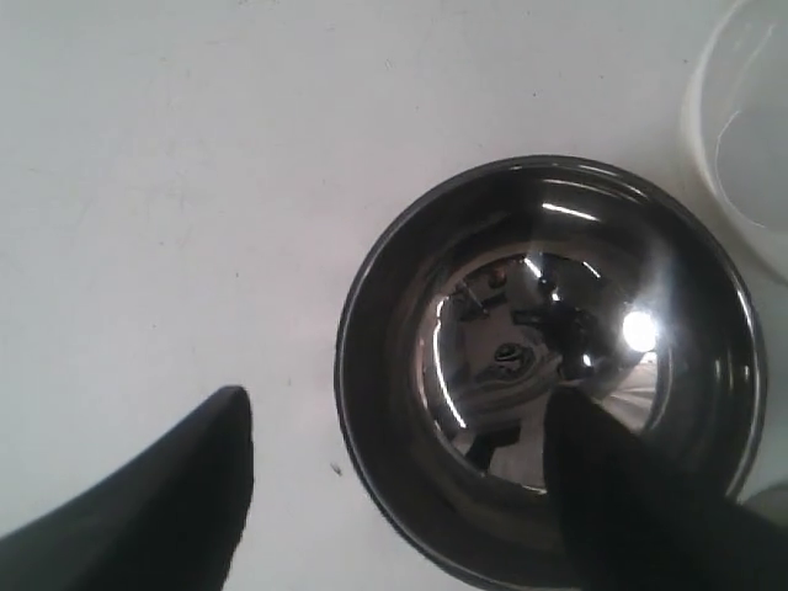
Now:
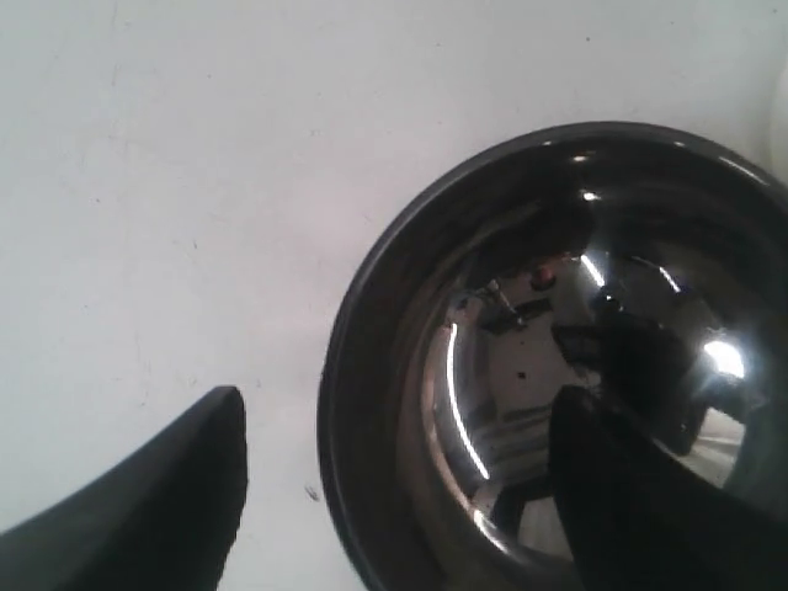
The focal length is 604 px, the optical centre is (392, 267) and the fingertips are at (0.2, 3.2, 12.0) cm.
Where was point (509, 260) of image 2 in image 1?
[472, 264]
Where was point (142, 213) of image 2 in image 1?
[194, 249]
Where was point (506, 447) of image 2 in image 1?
[478, 405]
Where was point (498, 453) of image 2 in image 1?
[473, 406]
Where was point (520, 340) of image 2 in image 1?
[485, 318]
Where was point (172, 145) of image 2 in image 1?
[218, 193]
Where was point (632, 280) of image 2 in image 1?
[563, 271]
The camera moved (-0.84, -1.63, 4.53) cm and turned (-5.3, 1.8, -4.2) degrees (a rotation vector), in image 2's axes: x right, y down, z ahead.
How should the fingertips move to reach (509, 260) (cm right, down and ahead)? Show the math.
Match in image 1: (472, 264)
Lens distortion: small
Without the rotation = (472, 264) rotated by (5.3, -1.8, 4.2) degrees = (455, 213)
Shift in x = 455 - 509 = -54 px
Pixels from centre = 455 - 392 = 63 px
Depth = (focal length · move right - pixels from centre · move ahead) / shift = (604 · (-0.84) - 63 · 4.53) / (-54) = (-507.36 - 285.39) / (-54) = -792.75 / (-54) = 14.7 cm
Right of the camera = (x - centre x) · depth / focal length = (509 - 392) · 14.7 / 604 = 2.8 cm
Down from the camera = (y - centre y) · depth / focal length = (260 - 267) · 14.7 / 604 = -0.2 cm
Offset = (right, down, depth) - fingertips = (2.8, -0.2, 14.7) - (0.2, 3.2, 12.0) = (2.6, -3.4, 2.7) cm
Would the fingertips close on that exact spot? no
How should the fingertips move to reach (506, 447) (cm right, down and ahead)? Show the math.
Match in image 1: (478, 405)
Lens distortion: small
Without the rotation = (478, 405) rotated by (5.3, -1.8, 4.2) degrees = (449, 352)
Shift in y = 352 - 447 = -95 px
Pixels from centre = 352 - 267 = 85 px
Depth = (focal length · move down - pixels from centre · move ahead) / shift = (604 · (-1.63) - 85 · 4.53) / (-95) = (-984.52 - 385.05) / (-95) = -1369.57 / (-95) = 14.4 cm
Right of the camera = (x - centre x) · depth / focal length = (506 - 392) · 14.4 / 604 = 2.7 cm
Down from the camera = (y - centre y) · depth / focal length = (447 - 267) · 14.4 / 604 = 4.3 cm
Offset = (right, down, depth) - fingertips = (2.7, 4.3, 14.4) - (0.2, 3.2, 12.0) = (2.5, 1.1, 2.4) cm
Would the fingertips close on that exact spot? no
